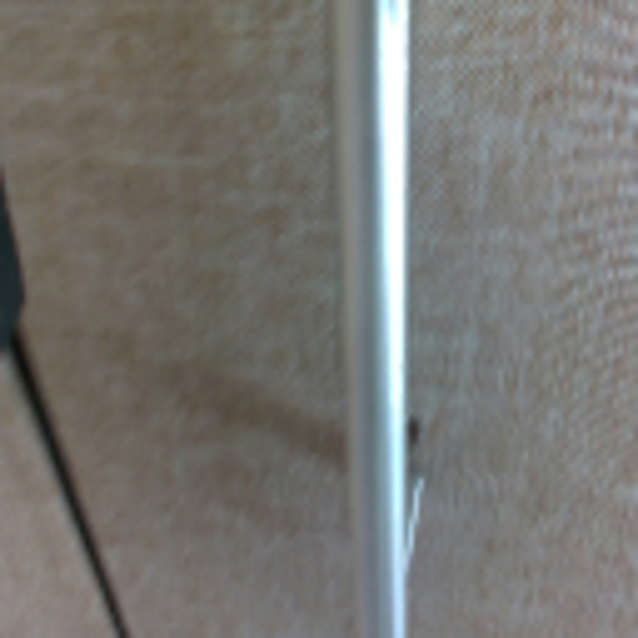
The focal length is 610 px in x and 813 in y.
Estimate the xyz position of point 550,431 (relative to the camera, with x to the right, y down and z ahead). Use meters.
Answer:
(0.055, 0.020, 0.147)

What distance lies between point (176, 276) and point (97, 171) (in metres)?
0.025

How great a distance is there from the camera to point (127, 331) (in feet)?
0.513

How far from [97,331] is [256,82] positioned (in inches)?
2.67

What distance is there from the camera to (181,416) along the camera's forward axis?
16.6 centimetres

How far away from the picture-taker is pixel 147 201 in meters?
0.139

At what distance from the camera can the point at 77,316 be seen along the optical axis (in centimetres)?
15.7

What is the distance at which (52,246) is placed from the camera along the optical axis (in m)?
0.149

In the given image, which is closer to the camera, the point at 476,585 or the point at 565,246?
the point at 565,246

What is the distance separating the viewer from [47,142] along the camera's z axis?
0.449 feet

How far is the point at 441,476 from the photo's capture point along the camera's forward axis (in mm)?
159

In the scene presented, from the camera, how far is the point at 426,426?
0.153 meters

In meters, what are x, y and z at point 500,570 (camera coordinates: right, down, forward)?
(0.050, 0.052, 0.170)

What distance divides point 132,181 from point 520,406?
97mm

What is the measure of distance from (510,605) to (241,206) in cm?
11.4

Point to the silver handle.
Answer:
(376, 301)
